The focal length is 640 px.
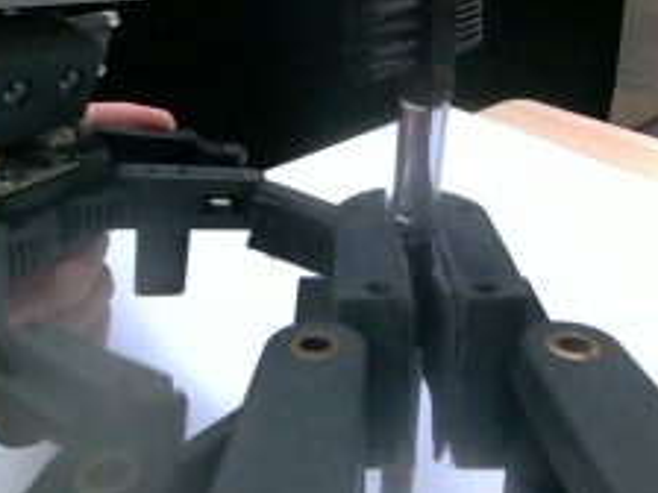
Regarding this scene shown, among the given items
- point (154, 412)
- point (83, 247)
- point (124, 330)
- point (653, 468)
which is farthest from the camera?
point (124, 330)

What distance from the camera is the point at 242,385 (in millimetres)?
340

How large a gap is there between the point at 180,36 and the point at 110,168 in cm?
93.4

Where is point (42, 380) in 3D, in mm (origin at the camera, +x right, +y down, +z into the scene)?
(-57, 27, 132)

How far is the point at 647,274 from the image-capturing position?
0.359 metres

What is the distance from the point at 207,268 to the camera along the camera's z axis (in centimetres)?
44.0

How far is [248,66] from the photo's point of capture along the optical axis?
114.9 centimetres

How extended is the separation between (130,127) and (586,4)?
1.218 m

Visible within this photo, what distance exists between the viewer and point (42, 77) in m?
0.181

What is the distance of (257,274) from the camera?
0.425m

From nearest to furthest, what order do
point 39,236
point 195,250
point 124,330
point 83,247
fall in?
point 39,236 → point 83,247 → point 124,330 → point 195,250

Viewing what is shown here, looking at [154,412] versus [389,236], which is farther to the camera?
[154,412]

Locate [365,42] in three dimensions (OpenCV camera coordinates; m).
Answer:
(0.005, -0.027, 0.083)

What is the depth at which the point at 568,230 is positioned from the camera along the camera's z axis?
0.407 meters

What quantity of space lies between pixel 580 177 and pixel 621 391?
432mm

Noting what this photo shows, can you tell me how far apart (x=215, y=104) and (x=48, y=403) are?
1.060m

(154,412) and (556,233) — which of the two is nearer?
(154,412)

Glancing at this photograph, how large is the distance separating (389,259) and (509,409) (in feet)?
0.080

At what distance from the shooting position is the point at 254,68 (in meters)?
1.156

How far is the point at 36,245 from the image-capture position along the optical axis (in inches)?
6.96

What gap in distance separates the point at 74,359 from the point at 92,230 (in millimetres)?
81

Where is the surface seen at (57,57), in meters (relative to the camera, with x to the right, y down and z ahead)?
(-0.078, -0.055, 0.182)

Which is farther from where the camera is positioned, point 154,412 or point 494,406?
point 154,412
